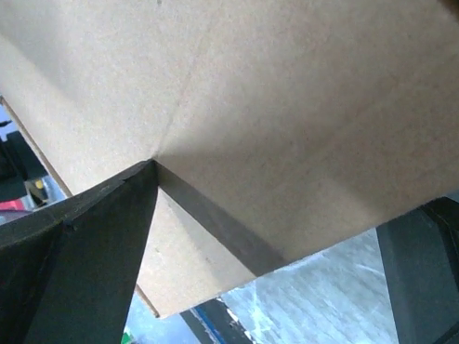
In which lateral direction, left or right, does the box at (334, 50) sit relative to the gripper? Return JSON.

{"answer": "right"}

